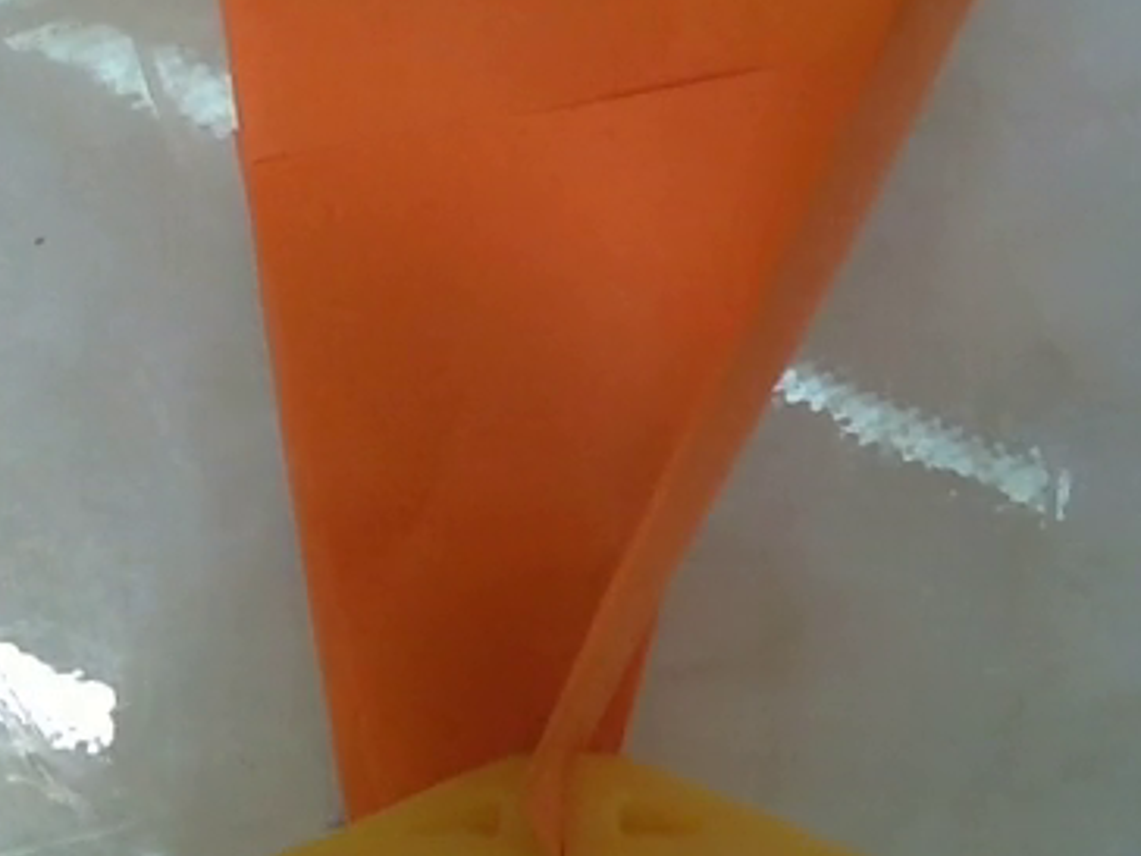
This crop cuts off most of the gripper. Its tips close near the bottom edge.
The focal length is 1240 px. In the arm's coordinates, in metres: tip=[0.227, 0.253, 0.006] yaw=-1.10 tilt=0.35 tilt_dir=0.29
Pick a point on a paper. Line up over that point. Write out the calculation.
Paper: pixel (528, 214)
Spot straight below the gripper: (567, 817)
Error right in the picture ≈ -0.003 m
Error up in the picture ≈ 0.045 m
Picture right, in the arm's axes = (cos(yaw), sin(yaw)) = (cos(-1.10), sin(-1.10)) = (0.454, -0.891)
Picture up, in the arm's axes = (-sin(yaw), cos(yaw)) = (0.891, 0.454)
Move = error right × picture right + error up × picture up = -0.003 × (0.454, -0.891) + 0.045 × (0.891, 0.454) = (0.039, 0.023) m
New position = tip + move = (0.227, 0.253) + (0.039, 0.023) = (0.266, 0.276) m
Length of the move = √(0.039² + 0.023²) = 0.045 m
Lined up before moving (within 0.02 m)? 0.045 ≥ 0.02, so no
